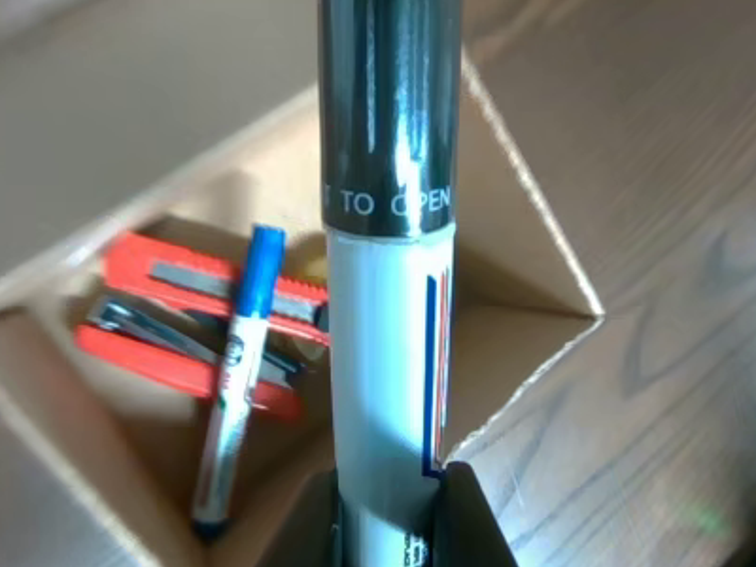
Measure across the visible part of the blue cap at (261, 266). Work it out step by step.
Real size ≈ 3.7 cm
Edge pixels: (250, 316), (271, 227)
Apparent size = sqrt((271 - 250)^2 + (316 - 227)^2) = 91 px
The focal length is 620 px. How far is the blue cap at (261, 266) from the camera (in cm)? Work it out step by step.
Distance = focal length * real size / apparent size = 620 * 3.7 / 91 = 25.2 cm
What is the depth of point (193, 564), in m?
0.231
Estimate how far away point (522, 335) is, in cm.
27.6
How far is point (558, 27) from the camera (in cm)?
35.3
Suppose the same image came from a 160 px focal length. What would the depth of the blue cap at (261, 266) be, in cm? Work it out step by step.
Distance = focal length * real size / apparent size = 160 * 3.7 / 91 = 6.5 cm
